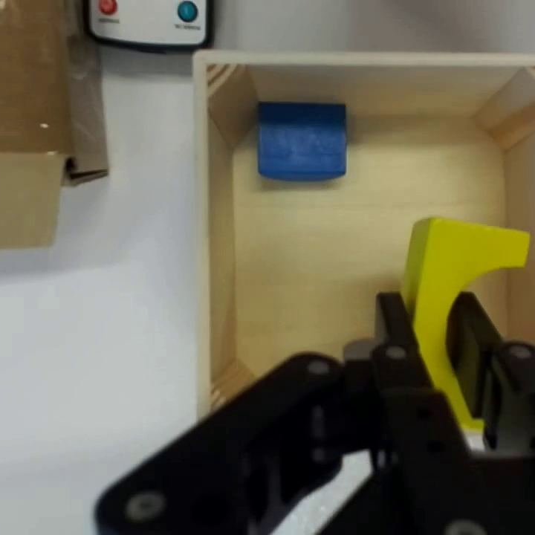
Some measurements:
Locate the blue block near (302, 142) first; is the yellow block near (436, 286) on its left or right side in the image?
Right.

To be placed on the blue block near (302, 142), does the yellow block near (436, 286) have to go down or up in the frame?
Up.

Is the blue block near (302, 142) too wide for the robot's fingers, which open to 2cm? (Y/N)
Y.

